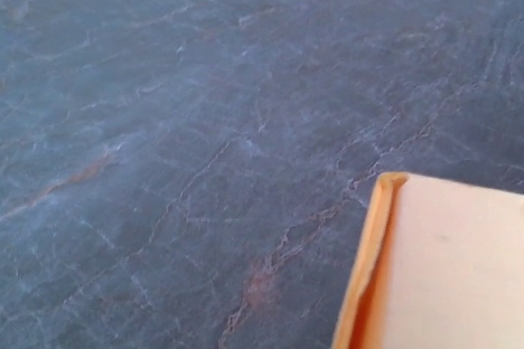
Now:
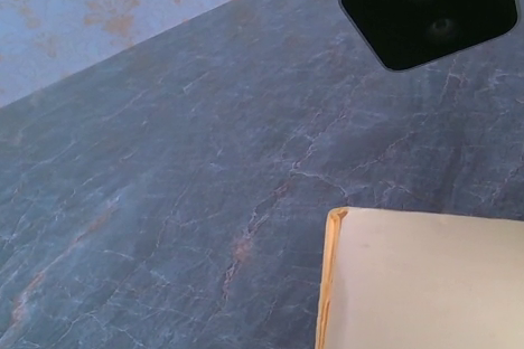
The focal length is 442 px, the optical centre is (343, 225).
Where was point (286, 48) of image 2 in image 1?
[373, 11]
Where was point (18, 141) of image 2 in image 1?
[20, 15]
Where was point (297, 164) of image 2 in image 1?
[354, 184]
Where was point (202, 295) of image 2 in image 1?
[188, 342]
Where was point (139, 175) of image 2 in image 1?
[154, 122]
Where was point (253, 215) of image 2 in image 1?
[283, 240]
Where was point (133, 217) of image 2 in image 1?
[131, 183]
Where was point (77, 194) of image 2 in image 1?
[71, 120]
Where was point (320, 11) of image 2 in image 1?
out of view
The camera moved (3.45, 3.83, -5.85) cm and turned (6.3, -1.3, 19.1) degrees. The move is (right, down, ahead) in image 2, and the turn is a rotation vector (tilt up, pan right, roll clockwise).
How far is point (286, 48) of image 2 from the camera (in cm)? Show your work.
In image 1: (373, 11)
Lens distortion: small
Corrected for the turn = (373, 11) rotated by (-6.3, 1.3, -19.1) degrees = (321, 68)
Shift in x = 321 - 286 = 35 px
Pixels from centre = 321 - 343 = -22 px
Depth = (focal length · move right - pixels from centre · move ahead) / shift = (442 · 3.45 - (-22) · (-5.85)) / 35 = (1524.9 - 128.7) / 35 = 1396.2 / 35 = 39.9 cm
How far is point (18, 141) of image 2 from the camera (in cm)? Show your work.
In image 1: (20, 15)
Lens distortion: small
Corrected for the turn = (20, 15) rotated by (-6.3, 1.3, -19.1) degrees = (4, 182)
Shift in y = 182 - 141 = 41 px
Pixels from centre = 182 - 225 = -43 px
Depth = (focal length · move down - pixels from centre · move ahead) / shift = (442 · 3.83 - (-43) · (-5.85)) / 41 = (1692.86 - 251.55) / 41 = 1441.31 / 41 = 35.2 cm
